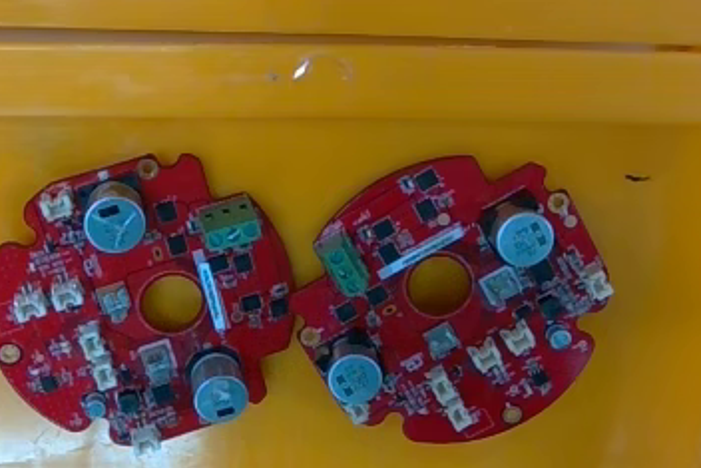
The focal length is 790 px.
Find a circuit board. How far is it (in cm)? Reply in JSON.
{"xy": [528, 263], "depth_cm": 21.8}
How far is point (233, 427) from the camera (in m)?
0.263
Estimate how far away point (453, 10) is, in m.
0.151
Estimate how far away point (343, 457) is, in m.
0.270
